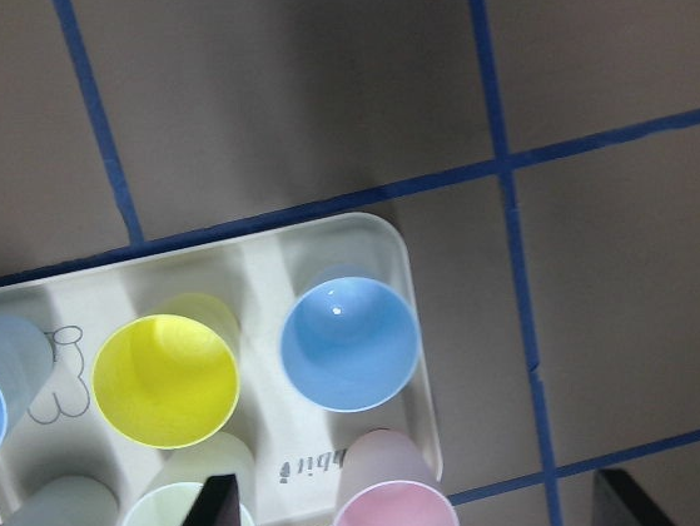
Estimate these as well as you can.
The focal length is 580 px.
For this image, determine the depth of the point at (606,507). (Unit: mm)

133

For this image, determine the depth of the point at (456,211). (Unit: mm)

383

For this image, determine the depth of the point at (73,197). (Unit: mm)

364

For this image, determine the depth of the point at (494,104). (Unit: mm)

370

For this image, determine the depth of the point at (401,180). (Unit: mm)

376

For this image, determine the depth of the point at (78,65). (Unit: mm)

348

